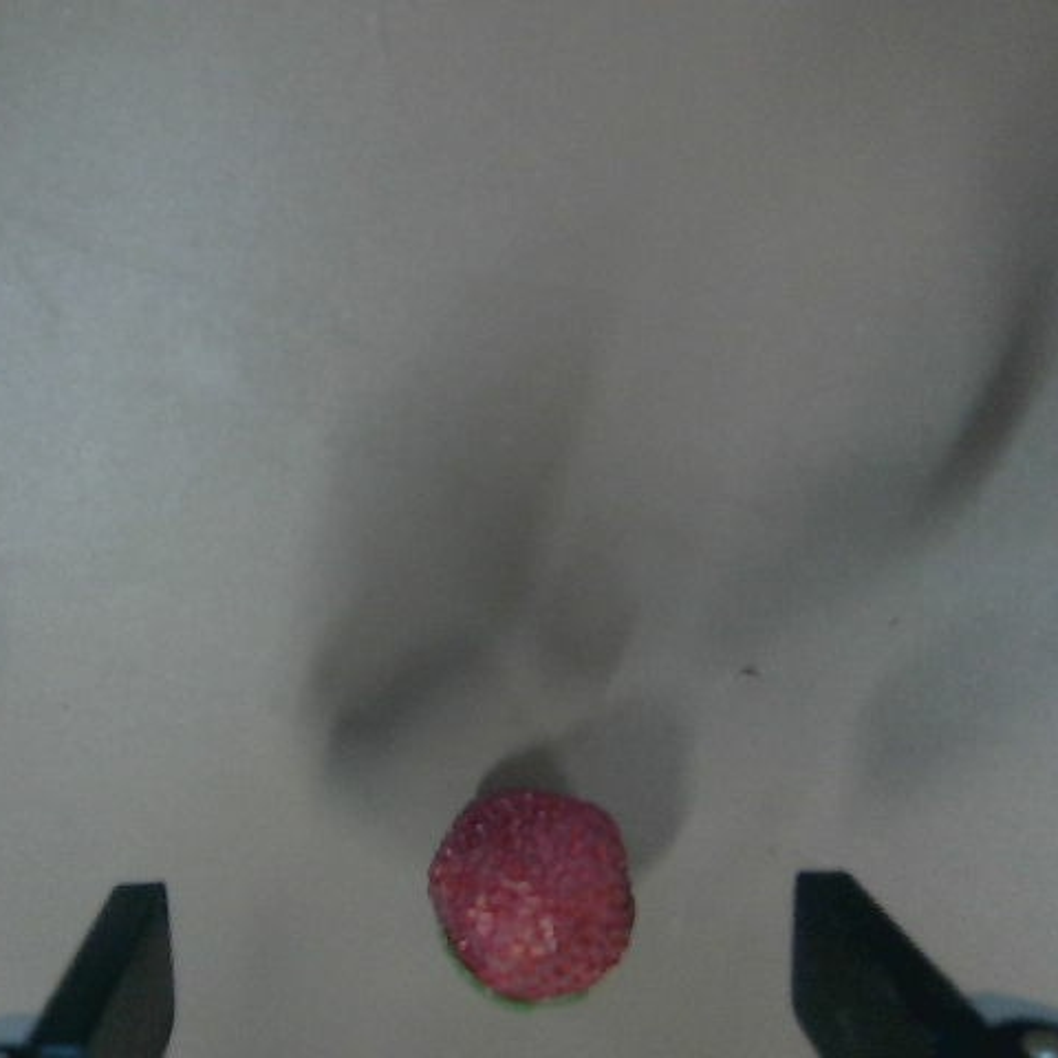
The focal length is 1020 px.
**Let me know whether the strawberry exceeds 5 centimetres in width.**
No.

**How far away from the viewer does the strawberry sit, in cm?**
15.0

